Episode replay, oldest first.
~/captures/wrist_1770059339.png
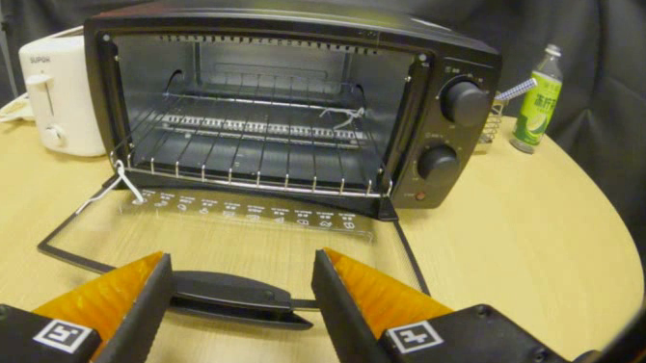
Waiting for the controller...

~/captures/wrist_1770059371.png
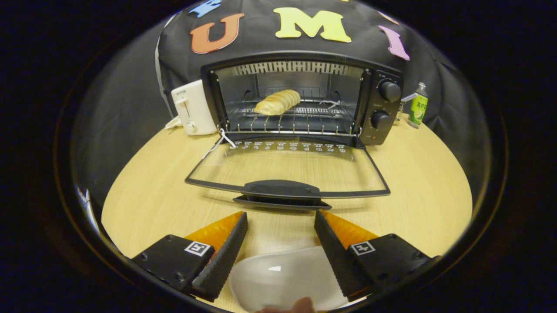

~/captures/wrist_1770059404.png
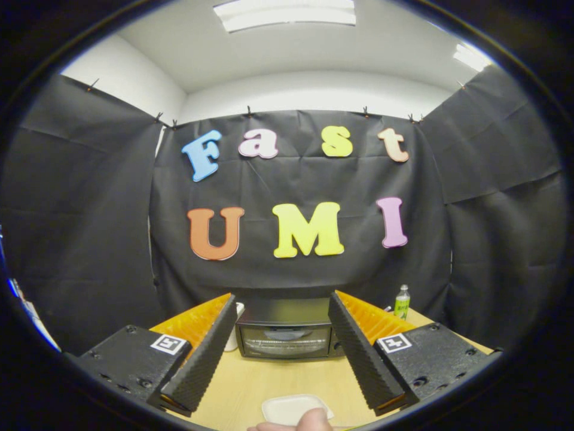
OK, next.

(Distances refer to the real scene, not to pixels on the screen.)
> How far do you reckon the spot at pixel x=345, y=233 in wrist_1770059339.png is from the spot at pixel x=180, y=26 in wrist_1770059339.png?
0.239 m
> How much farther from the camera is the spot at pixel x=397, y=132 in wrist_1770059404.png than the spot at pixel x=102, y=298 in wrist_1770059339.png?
0.990 m
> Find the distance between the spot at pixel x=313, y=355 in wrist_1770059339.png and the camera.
0.176 m
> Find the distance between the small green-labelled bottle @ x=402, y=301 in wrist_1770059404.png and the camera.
0.559 m
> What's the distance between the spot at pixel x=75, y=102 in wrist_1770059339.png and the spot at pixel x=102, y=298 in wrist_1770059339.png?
0.273 m
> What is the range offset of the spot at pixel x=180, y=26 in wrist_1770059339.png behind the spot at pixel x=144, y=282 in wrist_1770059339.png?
0.063 m
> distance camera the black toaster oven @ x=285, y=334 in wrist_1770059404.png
0.427 m
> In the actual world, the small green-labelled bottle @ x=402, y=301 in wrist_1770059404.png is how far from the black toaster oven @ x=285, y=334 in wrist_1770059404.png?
0.464 m
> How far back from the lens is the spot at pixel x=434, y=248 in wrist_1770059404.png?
0.869 m
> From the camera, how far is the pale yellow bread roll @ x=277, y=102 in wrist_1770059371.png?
0.231 m
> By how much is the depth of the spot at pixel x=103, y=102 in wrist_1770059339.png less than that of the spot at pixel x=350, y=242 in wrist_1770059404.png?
0.704 m
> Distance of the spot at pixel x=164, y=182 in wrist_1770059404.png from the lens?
0.936 m
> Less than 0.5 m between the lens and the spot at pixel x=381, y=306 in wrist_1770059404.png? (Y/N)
N
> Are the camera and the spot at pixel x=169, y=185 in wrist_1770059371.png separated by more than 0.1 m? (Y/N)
Y
